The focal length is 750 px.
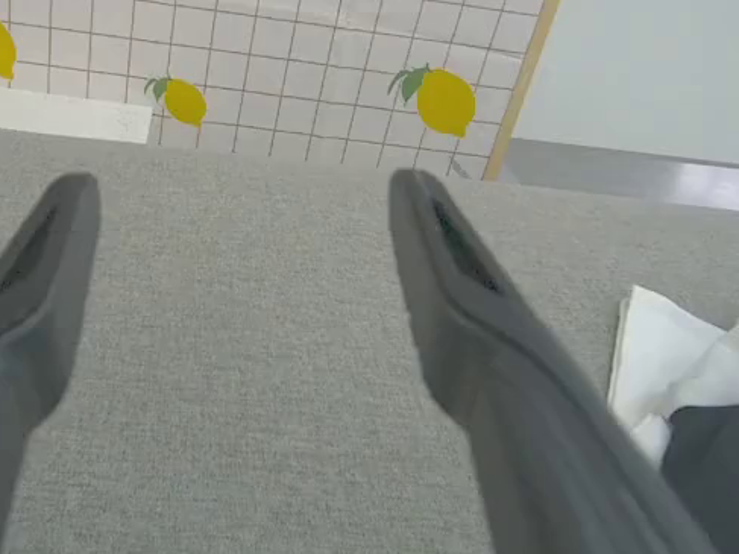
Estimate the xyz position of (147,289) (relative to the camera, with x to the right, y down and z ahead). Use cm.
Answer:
(-9.3, 0.6, 30.8)

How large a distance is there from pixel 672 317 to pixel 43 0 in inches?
29.34

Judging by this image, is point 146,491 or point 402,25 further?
point 402,25

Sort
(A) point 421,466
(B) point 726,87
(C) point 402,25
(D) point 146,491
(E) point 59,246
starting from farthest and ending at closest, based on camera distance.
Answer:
(B) point 726,87
(C) point 402,25
(A) point 421,466
(D) point 146,491
(E) point 59,246

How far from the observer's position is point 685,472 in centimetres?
27.7

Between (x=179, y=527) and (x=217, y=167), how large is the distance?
8.96 inches

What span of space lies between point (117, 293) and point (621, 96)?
3.580ft

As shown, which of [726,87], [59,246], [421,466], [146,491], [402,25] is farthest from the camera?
[726,87]

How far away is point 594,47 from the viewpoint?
116.5 cm

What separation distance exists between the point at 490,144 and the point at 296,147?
0.854 ft

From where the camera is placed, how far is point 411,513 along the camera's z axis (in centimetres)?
25.9

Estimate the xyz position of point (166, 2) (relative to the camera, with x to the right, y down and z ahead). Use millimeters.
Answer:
(-237, -326, 824)

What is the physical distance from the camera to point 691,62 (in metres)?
1.215

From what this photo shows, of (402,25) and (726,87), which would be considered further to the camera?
(726,87)

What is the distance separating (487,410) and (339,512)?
0.174 meters

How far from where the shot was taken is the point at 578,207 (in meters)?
0.475

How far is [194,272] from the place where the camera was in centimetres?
32.5

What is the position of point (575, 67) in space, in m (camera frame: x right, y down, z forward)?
(0.313, -0.323, 1.180)

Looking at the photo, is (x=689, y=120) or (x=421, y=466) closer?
(x=421, y=466)

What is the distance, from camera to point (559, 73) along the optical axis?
3.871 ft

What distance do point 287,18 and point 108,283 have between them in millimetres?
647

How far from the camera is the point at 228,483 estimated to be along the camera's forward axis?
24.6cm

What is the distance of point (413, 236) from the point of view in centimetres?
10.6
